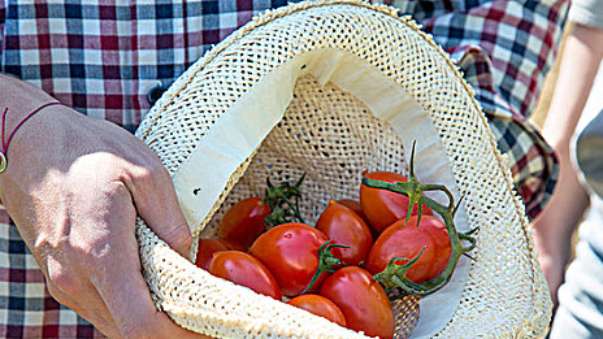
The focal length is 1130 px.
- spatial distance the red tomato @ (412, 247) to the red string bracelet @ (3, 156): 0.236 meters
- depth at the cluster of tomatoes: 0.689 meters
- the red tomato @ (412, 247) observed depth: 0.661 meters
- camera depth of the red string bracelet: 0.611 meters
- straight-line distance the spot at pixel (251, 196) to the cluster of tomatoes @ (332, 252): 0.085 meters
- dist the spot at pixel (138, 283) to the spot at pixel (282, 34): 0.172 meters
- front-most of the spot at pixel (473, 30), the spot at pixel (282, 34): The spot at pixel (282, 34)
